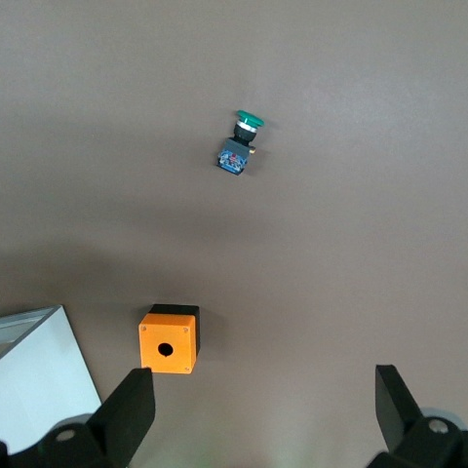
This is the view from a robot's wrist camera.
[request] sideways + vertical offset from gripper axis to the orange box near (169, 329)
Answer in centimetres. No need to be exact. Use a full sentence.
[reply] To center the orange box near (169, 329) on the tool axis, the gripper moves 15 centimetres to the left and 11 centimetres down.
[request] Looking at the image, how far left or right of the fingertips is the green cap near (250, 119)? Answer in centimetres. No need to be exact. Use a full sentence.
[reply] The horizontal offset in the image from the tool tip to the green cap near (250, 119) is 4 centimetres to the left.
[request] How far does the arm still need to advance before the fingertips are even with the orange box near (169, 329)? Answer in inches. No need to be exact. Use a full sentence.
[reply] The approach depth from the fingertips to the orange box near (169, 329) is about 14 inches.
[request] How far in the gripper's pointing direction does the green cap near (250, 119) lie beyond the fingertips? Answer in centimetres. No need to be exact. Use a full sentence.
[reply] To be level with the green cap near (250, 119), the gripper must still advance 34 centimetres.
